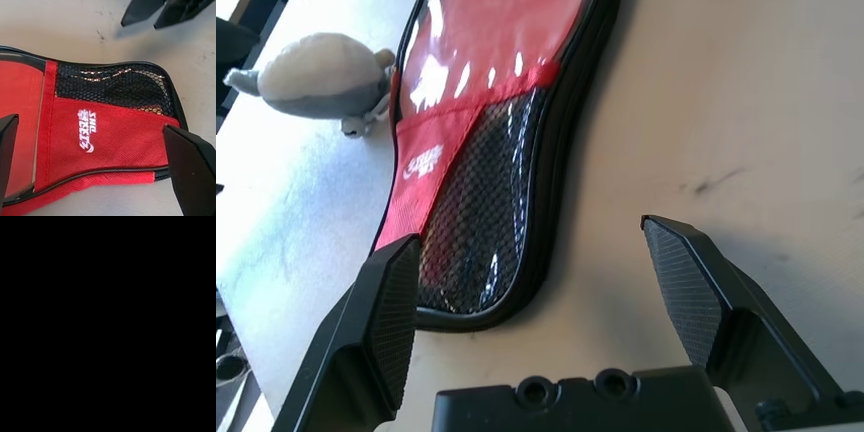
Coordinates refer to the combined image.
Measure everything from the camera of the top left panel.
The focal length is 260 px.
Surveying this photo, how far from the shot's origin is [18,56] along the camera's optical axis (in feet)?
0.83

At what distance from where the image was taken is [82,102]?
0.756 feet

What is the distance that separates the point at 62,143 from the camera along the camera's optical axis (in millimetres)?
207

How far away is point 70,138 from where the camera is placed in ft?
0.69

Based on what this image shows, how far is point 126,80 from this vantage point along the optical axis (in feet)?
0.81

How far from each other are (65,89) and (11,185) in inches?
3.88

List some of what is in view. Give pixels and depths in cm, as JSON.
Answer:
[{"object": "white logo", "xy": [86, 131], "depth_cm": 21.3}]

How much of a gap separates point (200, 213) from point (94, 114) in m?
0.14

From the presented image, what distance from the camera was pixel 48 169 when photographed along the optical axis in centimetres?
19.5

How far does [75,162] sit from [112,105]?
0.201 ft

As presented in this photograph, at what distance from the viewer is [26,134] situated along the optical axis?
0.21 m

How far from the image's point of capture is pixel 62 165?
7.77 inches

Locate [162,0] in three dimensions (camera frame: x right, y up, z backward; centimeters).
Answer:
(5.8, 11.7, -29.5)

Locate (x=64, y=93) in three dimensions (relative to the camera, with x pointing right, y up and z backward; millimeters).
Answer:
(-40, 14, -237)

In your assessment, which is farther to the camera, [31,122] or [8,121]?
[31,122]

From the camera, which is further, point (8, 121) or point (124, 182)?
point (124, 182)

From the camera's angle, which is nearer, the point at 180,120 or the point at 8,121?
the point at 8,121

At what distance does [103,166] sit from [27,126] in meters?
0.07
